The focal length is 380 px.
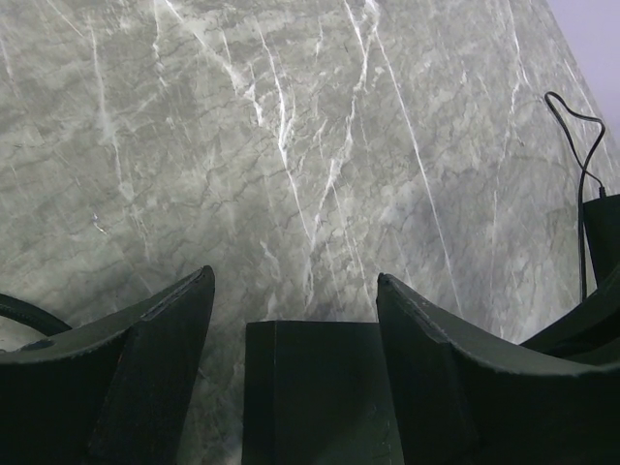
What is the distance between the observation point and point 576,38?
49.4 cm

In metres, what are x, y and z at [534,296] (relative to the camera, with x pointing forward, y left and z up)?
(0.294, -0.177, -0.048)

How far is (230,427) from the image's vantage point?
0.478 ft

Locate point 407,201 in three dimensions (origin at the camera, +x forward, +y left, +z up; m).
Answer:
(0.235, -0.061, 0.020)

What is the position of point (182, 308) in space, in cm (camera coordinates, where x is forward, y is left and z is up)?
(11.5, 3.8, -2.2)

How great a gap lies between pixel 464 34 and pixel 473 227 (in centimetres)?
18.4

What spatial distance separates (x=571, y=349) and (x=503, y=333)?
110 millimetres

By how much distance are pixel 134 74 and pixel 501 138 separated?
29.2 centimetres

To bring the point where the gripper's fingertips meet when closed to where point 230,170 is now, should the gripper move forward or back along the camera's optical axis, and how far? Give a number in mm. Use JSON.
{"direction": "forward", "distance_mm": 22}

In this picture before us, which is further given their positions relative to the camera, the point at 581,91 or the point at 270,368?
the point at 581,91

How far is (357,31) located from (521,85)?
0.727 ft

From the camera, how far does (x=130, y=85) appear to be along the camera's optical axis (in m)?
0.15

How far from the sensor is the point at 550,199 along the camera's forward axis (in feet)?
1.15

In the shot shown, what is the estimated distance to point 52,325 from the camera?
0.395 feet

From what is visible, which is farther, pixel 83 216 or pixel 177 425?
pixel 83 216

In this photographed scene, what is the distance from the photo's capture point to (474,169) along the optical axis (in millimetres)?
288

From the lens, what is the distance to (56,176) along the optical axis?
0.435ft

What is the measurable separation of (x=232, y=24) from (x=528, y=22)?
396mm

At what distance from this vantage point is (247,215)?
0.17 m

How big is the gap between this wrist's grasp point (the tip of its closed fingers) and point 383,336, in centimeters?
4.0

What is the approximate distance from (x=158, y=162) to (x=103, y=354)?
3.91 inches

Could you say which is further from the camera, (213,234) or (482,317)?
(482,317)

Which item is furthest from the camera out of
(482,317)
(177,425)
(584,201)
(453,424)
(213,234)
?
(584,201)

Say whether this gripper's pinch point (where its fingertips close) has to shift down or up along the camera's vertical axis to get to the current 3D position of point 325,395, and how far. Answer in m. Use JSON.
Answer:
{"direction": "down", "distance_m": 0.044}

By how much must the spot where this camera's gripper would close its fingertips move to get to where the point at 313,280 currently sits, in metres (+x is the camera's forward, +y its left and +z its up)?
(0.034, -0.008, -0.004)

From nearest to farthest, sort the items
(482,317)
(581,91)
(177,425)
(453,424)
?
(453,424) < (177,425) < (482,317) < (581,91)

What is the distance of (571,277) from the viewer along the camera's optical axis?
338 millimetres
